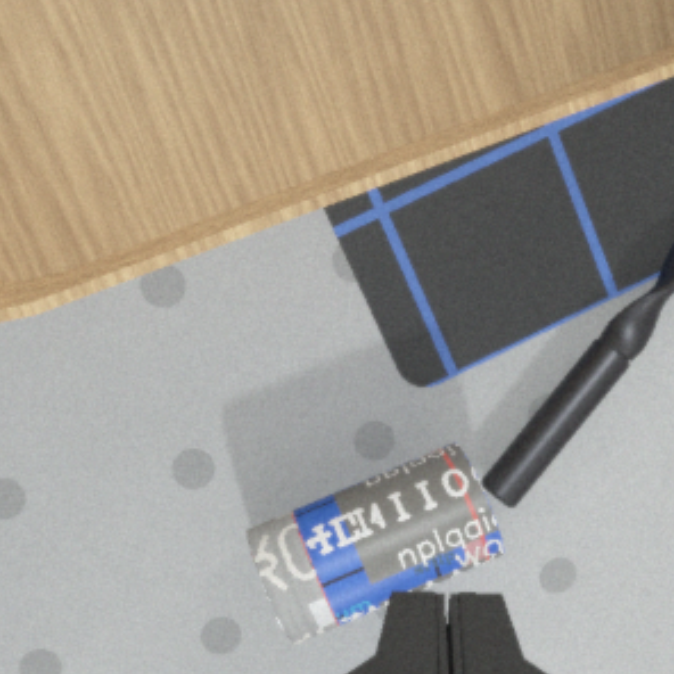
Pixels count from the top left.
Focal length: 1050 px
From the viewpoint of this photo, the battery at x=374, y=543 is 262 mm away.
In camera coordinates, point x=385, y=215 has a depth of 279 mm.
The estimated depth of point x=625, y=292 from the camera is 292 mm.
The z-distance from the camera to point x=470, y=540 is 264 mm.
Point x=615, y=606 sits 310 mm from the camera.
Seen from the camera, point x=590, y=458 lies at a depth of 300 mm.
